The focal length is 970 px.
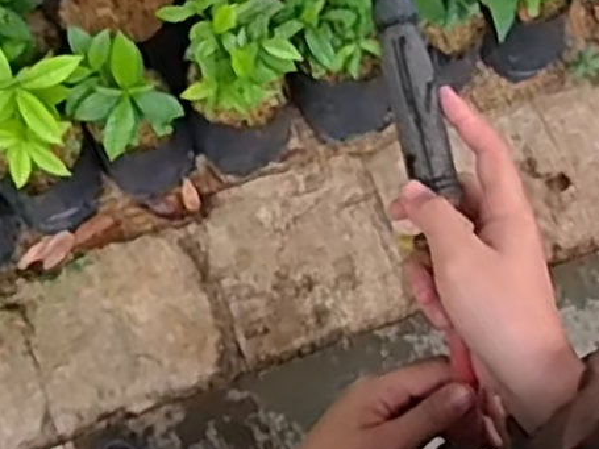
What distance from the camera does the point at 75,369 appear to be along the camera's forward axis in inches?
60.68

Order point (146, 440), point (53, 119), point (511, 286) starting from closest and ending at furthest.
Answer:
point (511, 286), point (53, 119), point (146, 440)

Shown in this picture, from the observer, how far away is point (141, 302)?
1.575 metres

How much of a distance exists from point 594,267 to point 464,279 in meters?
1.242

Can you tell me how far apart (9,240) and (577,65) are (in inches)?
40.57

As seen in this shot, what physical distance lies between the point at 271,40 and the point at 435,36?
1.035 ft

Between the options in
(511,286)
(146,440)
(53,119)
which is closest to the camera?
(511,286)

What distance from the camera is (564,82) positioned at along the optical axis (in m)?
1.734

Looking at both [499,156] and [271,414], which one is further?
[271,414]

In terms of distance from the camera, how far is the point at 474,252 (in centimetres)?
45.2

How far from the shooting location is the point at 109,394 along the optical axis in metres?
1.529

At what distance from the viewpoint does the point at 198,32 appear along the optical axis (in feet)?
4.469

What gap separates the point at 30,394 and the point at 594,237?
3.171 feet

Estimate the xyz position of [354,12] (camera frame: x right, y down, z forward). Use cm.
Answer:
(8.3, -32.0, 145.2)

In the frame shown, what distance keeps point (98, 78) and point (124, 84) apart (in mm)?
41

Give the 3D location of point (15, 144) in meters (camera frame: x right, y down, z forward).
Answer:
(-0.404, -0.114, 1.368)

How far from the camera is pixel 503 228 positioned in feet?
1.510

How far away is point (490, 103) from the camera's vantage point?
1.717 meters

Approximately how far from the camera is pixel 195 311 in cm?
157.3

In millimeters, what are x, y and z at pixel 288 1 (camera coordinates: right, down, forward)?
(-16, -331, 1431)

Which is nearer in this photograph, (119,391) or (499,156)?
(499,156)

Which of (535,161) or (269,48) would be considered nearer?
(269,48)

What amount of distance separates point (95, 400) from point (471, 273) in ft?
3.873
